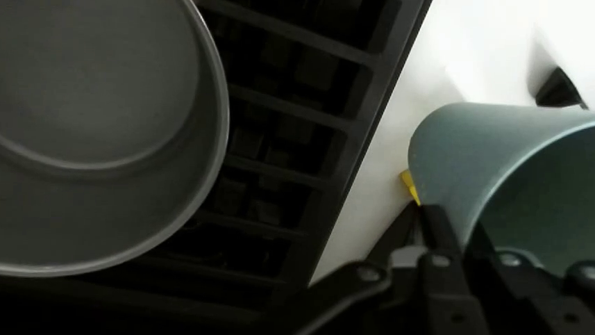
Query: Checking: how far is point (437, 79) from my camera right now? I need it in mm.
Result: About 402 millimeters from the camera.
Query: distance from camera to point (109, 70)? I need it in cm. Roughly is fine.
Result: Point (109, 70) sits about 34 centimeters away.
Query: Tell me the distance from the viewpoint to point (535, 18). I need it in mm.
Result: Approximately 384 millimeters.
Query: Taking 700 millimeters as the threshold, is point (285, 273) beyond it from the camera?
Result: no
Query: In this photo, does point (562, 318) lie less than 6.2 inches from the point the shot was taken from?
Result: yes
